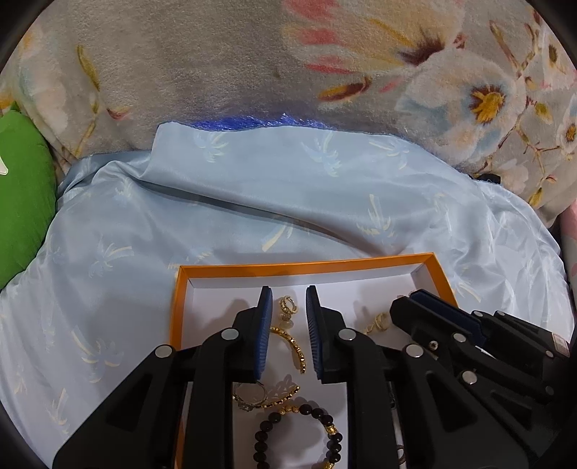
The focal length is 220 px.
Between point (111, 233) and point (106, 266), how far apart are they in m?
0.035

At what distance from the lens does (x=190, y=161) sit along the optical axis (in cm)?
17.8

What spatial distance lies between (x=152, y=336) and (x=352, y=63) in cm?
29.0

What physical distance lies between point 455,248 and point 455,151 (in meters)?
0.159

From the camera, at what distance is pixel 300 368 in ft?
0.418

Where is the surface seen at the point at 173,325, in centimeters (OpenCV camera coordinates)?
(-7.0, 5.5, 11.3)

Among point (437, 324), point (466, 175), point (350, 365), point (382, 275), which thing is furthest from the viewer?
point (466, 175)

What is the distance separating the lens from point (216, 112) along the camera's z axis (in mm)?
209

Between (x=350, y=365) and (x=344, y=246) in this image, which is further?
(x=344, y=246)

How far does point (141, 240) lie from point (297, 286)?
14.2cm

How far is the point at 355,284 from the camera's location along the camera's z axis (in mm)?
170

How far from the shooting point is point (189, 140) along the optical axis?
18.1cm

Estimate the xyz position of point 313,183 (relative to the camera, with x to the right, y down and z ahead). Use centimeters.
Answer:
(2.2, -4.4, 18.8)

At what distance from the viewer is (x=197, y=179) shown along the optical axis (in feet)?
0.576

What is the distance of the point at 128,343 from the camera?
0.116 meters

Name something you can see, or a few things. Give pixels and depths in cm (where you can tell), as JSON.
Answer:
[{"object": "gold bangle", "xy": [294, 345]}, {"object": "dark beaded bracelet", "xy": [299, 433]}, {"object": "green cushion", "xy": [22, 195]}, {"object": "gold drop earring", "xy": [289, 307], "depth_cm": 15.4}, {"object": "orange-rimmed tray", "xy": [307, 265], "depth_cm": 15.0}, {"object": "thick floral blanket", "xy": [252, 72], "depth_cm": 17.4}]

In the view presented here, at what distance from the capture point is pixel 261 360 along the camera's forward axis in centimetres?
7.4

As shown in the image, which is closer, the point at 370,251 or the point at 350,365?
the point at 350,365
